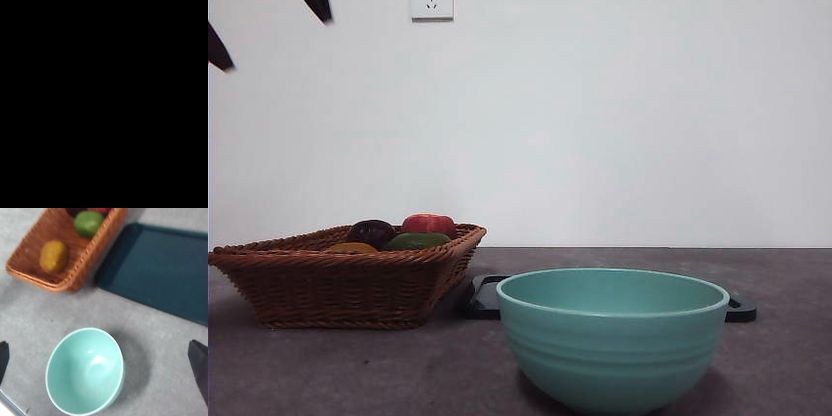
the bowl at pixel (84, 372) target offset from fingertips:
Left by 23 mm, down by 194 mm and forward by 214 mm
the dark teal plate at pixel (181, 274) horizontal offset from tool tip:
Right by 139 mm
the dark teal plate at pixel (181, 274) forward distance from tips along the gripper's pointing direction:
289 mm
